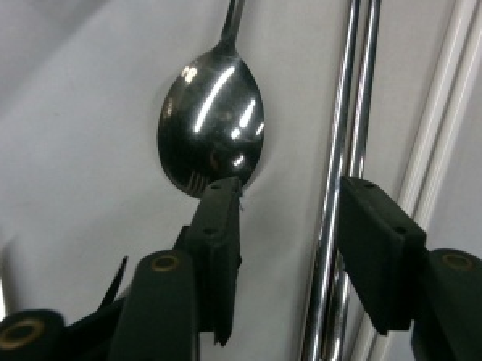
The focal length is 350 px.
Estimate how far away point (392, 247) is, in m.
0.071
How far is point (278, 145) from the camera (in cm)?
13.1
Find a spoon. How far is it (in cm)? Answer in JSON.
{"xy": [210, 134], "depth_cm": 12.2}
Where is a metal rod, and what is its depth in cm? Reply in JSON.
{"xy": [316, 300], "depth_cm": 12.5}
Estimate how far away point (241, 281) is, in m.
0.125
